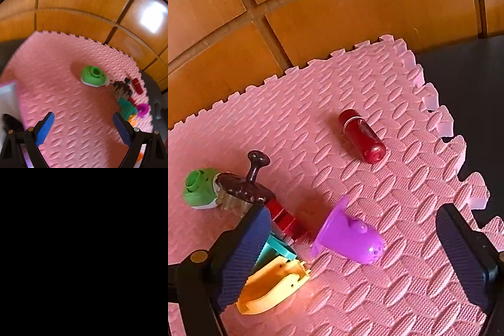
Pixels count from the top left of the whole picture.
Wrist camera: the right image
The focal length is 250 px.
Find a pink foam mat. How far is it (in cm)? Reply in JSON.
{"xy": [399, 299], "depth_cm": 15.4}
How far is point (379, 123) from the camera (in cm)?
28.2
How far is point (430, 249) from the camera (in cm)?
17.3
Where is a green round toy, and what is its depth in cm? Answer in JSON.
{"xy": [198, 188], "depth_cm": 25.5}
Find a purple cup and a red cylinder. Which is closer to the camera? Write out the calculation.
Purple cup: pixel (352, 236), depth ≈ 16.9 cm
Red cylinder: pixel (362, 137), depth ≈ 24.3 cm
Compare the depths: 16.9 < 24.3
Answer: purple cup
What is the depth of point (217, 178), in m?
0.217
